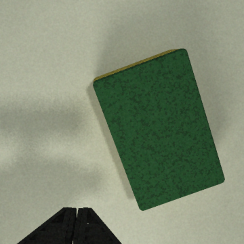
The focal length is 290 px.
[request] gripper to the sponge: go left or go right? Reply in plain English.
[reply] I'm going with right.
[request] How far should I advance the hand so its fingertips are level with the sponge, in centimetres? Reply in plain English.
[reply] 11.0 cm.
